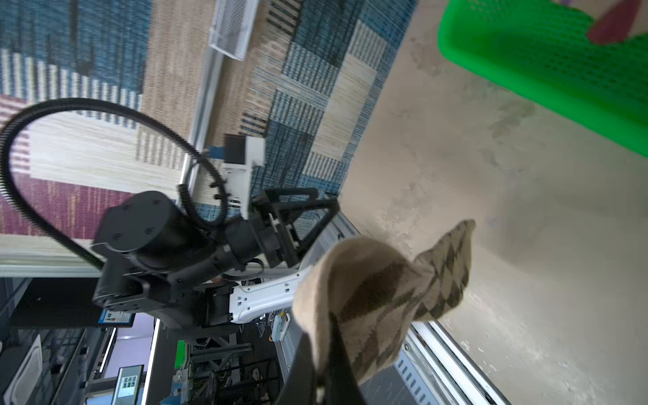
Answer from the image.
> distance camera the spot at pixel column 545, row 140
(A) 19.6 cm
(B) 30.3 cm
(B) 30.3 cm
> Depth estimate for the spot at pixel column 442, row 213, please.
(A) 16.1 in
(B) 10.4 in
(A) 16.1 in
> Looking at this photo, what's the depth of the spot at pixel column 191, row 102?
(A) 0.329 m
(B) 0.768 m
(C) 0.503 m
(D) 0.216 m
(C) 0.503 m
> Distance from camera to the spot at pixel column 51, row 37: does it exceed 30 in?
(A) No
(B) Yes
(A) No
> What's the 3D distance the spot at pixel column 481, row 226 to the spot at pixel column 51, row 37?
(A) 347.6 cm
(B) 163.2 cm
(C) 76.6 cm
(C) 76.6 cm
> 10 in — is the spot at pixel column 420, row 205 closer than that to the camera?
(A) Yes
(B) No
(B) No
